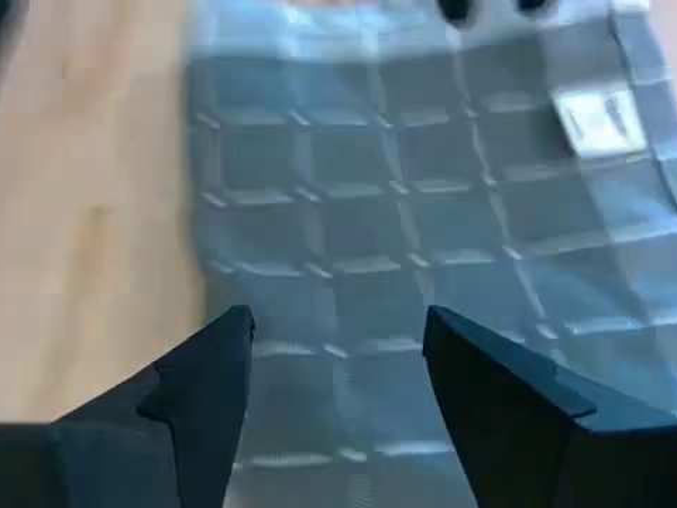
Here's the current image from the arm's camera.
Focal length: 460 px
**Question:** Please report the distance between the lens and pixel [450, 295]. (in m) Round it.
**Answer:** The depth is 0.17 metres.

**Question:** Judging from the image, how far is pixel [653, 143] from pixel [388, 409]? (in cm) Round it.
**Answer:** Roughly 15 centimetres.

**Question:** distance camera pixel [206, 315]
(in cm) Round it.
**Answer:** Estimated at 17 centimetres.

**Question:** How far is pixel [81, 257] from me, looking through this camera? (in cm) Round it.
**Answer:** Somewhere near 18 centimetres.

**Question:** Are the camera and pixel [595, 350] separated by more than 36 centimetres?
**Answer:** no

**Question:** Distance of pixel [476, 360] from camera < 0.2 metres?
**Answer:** yes

